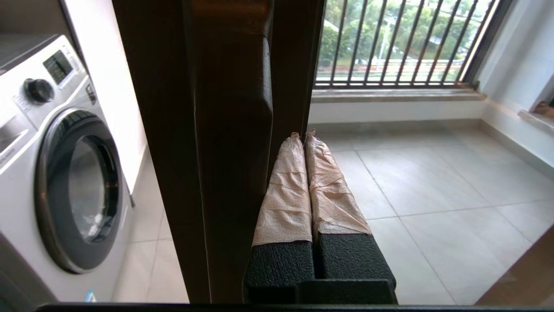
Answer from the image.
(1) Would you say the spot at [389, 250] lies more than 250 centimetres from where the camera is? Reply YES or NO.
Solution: NO
